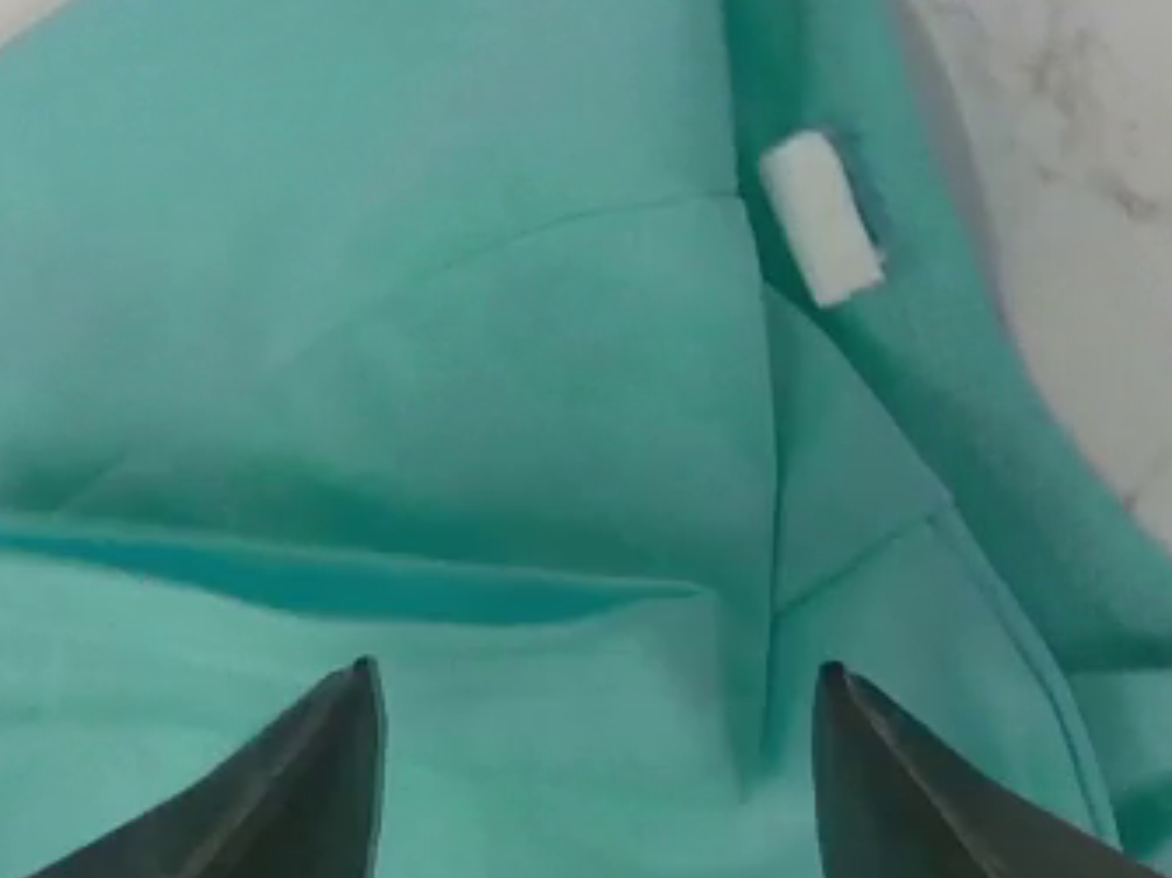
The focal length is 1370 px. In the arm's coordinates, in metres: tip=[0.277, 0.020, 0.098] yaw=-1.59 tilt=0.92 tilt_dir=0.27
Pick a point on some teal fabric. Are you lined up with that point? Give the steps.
Teal fabric: pixel (327, 302)
Where the gripper would land if lowered vertically: (749, 647)
Offset right in the image ≈ -0.078 m
Offset up in the image ≈ 0.059 m
Image right, in the arm's axes = (cos(yaw), sin(yaw)) = (cos(-1.59), sin(-1.59)) = (-0.019, -1.000)
Image up, in the arm's axes = (-sin(yaw), cos(yaw)) = (1.000, -0.019)
Move = offset right · image right + offset up · image up = -0.078 · (-0.019, -1.000) + 0.059 · (1.000, -0.019) = (0.060, 0.077) m
New position = tip + move = (0.277, 0.020) + (0.060, 0.077) = (0.337, 0.097) m
Length of the move = √(0.060² + 0.077²) = 0.098 m
Lined up (within 0.02 m)? 0.098 ≥ 0.02, so no
